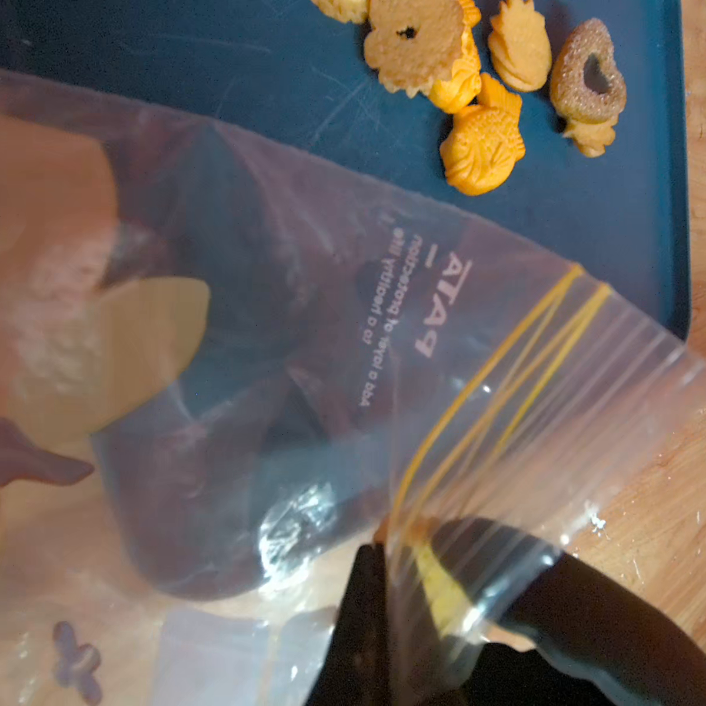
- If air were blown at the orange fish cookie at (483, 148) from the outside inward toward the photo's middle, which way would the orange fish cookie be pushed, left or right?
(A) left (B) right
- (A) left
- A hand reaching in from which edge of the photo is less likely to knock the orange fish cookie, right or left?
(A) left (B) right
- (A) left
